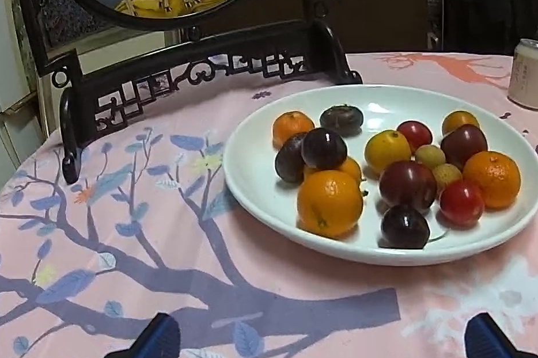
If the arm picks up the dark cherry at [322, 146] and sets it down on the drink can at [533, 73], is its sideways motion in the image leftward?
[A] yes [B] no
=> B
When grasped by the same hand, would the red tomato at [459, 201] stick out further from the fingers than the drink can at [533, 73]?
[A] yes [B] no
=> B
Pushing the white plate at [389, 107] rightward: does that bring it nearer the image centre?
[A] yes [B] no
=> B
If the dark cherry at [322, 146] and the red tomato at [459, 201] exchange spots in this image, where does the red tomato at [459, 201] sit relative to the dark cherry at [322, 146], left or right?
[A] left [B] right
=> A
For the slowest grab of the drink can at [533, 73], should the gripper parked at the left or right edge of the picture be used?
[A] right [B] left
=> B
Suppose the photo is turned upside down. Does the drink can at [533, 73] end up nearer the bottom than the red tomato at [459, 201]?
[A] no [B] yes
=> B
